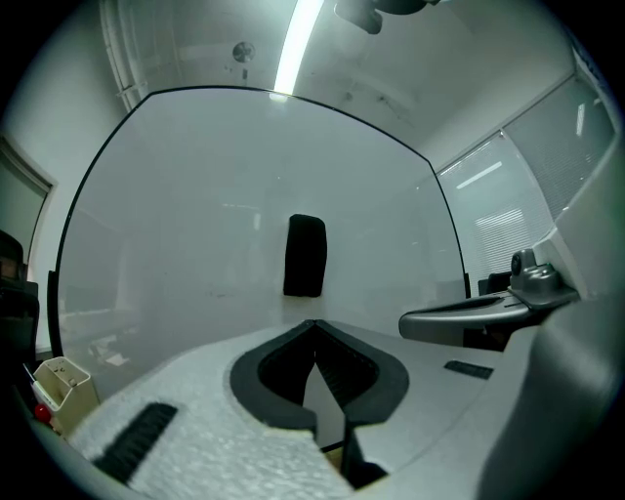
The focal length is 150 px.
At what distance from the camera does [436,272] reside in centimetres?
34.2

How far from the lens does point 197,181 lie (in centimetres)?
18.4

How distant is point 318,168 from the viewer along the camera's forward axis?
0.894 ft

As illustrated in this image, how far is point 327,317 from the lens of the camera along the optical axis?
0.206 meters

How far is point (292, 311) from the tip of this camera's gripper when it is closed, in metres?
0.094

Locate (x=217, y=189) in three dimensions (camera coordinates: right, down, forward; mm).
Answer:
(-145, -91, 193)

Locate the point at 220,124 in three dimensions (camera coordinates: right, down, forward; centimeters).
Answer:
(-19.2, -26.0, 22.1)

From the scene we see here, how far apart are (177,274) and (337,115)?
56.8cm

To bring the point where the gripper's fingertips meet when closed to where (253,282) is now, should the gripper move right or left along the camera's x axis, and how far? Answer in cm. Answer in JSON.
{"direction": "left", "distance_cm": 8.6}

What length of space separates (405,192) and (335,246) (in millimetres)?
316

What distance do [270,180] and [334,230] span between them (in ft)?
0.454

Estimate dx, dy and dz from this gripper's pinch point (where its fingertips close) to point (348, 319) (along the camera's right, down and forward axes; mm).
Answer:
(48, 58, 106)

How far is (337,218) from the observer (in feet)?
0.837

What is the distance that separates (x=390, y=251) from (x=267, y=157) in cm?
30.2

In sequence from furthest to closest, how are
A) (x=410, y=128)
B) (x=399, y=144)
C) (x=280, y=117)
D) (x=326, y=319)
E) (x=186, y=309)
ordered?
(x=410, y=128), (x=399, y=144), (x=280, y=117), (x=326, y=319), (x=186, y=309)

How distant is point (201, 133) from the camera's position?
0.202 m

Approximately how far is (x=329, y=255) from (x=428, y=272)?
0.295 meters

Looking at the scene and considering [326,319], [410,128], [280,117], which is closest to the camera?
[326,319]

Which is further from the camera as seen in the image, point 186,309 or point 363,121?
point 363,121

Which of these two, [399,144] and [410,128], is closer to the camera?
[399,144]

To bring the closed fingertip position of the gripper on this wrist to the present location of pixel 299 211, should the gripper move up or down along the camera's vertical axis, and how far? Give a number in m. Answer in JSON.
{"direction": "up", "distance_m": 0.114}

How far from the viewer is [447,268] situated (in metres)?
0.380

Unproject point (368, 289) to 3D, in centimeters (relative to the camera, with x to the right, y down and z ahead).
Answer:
(9.7, 7.1, 24.3)

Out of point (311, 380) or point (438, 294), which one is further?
point (438, 294)

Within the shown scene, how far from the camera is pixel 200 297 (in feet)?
0.507

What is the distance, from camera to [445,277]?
0.362 metres

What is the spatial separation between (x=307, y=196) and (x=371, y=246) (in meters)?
0.150
